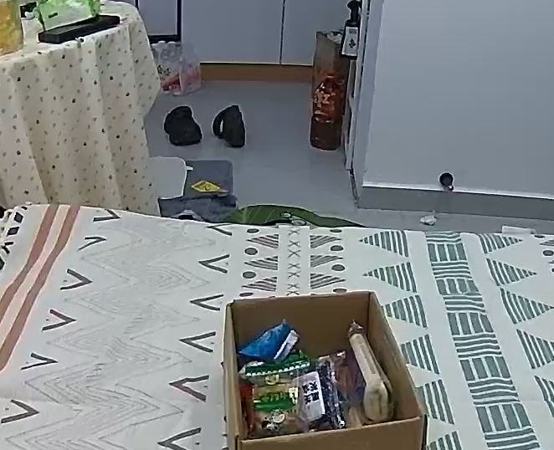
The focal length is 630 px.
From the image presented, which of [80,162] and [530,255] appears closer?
[530,255]

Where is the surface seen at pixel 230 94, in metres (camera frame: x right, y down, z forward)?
(-0.220, -0.600, 2.806)

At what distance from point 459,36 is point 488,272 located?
105.2cm

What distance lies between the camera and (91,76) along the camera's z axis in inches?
39.82

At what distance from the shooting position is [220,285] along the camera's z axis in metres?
0.82

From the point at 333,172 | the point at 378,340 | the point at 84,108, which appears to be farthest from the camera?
the point at 333,172

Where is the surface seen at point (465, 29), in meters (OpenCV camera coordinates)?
(0.517, -0.571, 1.660)

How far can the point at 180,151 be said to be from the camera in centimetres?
228.4

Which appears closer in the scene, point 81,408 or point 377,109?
point 81,408

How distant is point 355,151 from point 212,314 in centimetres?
137.0

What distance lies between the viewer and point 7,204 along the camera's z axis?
1007 millimetres

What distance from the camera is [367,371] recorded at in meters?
0.56

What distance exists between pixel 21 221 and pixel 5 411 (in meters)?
0.36

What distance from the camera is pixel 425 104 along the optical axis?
1.79 m

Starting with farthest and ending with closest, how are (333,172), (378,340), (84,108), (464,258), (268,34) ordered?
(268,34) → (333,172) → (84,108) → (464,258) → (378,340)

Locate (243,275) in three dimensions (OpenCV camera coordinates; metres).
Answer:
(-0.045, 0.068, 0.841)

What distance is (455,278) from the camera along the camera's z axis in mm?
830

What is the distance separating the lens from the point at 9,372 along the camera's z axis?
0.66 metres

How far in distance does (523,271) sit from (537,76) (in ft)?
3.58

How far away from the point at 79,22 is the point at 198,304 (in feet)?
1.88

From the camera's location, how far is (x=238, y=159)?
223.2cm

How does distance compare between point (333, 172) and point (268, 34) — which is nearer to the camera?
point (333, 172)

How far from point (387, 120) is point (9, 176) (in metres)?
1.17
